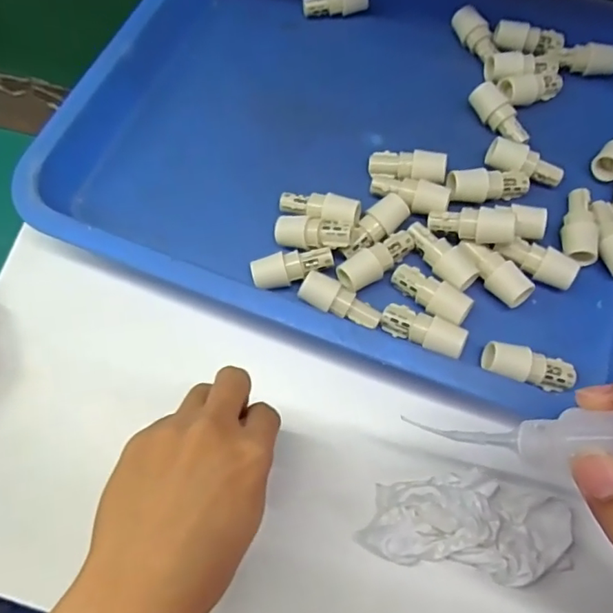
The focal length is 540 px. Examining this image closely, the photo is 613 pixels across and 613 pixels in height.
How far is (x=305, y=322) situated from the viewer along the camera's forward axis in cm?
32.5

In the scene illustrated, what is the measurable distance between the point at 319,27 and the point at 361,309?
0.274m

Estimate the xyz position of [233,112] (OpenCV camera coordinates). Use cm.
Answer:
(-6.0, -15.9, 44.7)

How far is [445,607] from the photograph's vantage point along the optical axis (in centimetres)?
31.4

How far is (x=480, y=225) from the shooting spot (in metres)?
0.345

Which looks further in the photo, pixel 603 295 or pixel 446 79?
pixel 446 79

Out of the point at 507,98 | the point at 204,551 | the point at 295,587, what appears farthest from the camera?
the point at 507,98

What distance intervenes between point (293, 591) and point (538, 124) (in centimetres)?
37.7

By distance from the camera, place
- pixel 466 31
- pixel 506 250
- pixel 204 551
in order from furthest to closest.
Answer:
pixel 466 31
pixel 506 250
pixel 204 551

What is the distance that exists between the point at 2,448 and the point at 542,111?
18.18 inches

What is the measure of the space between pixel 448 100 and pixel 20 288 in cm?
35.1

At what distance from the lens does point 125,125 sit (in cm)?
41.9

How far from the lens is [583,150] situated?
0.404 metres

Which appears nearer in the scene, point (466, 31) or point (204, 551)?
point (204, 551)

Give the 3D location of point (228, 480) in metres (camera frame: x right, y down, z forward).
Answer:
(-0.033, 0.073, 0.229)

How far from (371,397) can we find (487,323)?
0.295ft

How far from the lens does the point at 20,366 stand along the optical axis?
372 millimetres

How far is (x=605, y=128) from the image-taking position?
413 mm

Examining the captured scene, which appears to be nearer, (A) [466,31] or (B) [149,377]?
(B) [149,377]

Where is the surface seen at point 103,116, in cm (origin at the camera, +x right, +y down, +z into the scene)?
(-15.1, -14.2, 40.6)

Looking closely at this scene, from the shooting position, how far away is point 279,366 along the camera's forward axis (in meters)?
0.360

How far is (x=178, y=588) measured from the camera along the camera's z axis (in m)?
0.211

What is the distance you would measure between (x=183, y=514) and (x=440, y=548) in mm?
164
